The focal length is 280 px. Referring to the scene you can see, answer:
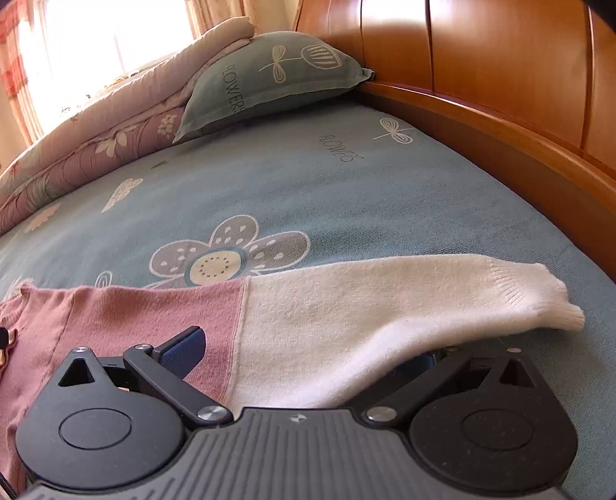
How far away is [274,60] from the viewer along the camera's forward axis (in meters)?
0.495

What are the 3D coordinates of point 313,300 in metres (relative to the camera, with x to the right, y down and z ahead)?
(0.009, 0.022, 0.172)

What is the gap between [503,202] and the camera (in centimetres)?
21.6

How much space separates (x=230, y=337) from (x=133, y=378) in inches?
3.54

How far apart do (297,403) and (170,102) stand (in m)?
0.795

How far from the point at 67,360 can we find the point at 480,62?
1.383 ft

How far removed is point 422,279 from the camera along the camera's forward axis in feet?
0.528

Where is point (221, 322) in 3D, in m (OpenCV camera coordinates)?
(-0.049, 0.038, 0.179)

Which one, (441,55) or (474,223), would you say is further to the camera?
(441,55)

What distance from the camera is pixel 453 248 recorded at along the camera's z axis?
18.6cm

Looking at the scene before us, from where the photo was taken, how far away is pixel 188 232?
0.942 ft

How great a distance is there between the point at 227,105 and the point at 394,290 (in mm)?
534

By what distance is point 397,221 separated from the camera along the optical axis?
223 mm

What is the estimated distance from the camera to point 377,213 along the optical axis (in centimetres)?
23.9

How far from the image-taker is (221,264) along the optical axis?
23.4 cm

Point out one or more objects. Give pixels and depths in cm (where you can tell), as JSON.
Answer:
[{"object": "ribbed cuff", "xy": [554, 303]}, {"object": "folded pink quilt", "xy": [96, 134], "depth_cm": 61.8}, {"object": "green pillow", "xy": [269, 77], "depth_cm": 49.9}]

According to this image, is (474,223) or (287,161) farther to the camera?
(287,161)

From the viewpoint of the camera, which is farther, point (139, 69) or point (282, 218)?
point (139, 69)
